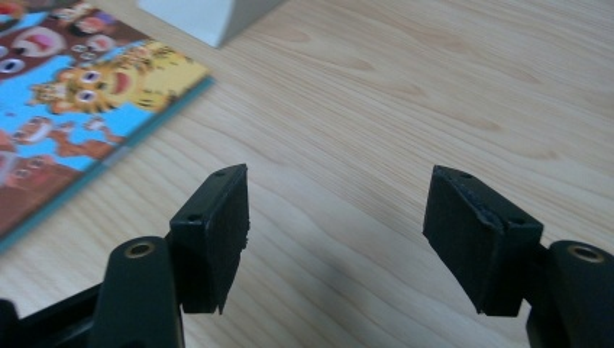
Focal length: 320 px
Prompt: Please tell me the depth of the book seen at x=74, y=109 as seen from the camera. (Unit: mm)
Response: 163 millimetres

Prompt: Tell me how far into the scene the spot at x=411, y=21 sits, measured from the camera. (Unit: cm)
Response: 23.8 centimetres

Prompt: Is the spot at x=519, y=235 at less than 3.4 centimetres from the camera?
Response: no

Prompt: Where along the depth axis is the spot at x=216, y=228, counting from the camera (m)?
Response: 0.073 metres

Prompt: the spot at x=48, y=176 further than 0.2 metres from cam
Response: no

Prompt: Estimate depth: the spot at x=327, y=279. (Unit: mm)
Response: 136 millimetres

